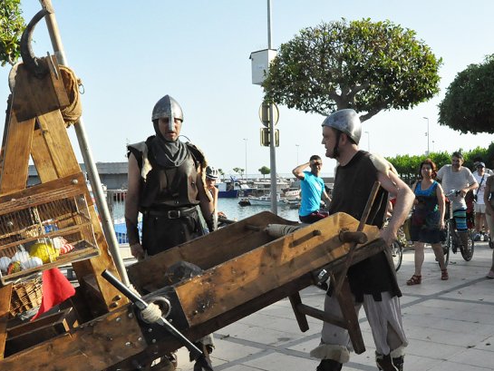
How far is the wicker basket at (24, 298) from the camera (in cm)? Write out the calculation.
Endpoints: (25, 279), (25, 315)
Actual size ≈ 22.6 cm
Size in the image = 315 − 279 = 36 px
Focal length ≈ 630 px
Distance from the camera = focal length × actual size ÷ size in the image = 630 × 22.6 ÷ 36 = 395.5 cm
